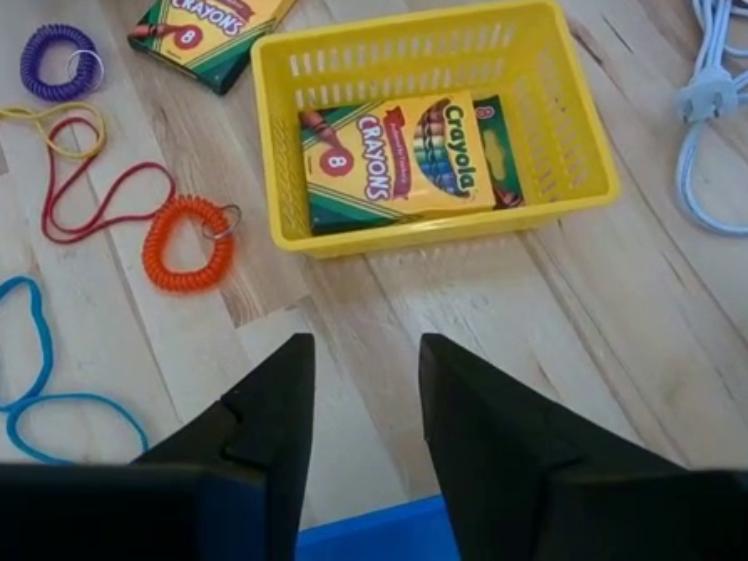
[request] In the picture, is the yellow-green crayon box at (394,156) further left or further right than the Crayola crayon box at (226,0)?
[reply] right
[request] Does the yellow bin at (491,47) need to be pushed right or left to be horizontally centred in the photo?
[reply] left
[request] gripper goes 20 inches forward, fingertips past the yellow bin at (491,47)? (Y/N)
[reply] Y
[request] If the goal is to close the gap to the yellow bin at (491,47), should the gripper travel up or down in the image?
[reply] up
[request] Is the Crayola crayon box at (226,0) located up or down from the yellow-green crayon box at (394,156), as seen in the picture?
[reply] up
